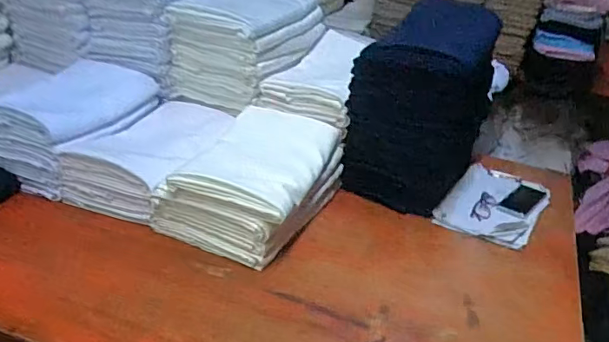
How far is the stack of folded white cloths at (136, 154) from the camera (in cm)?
122.0
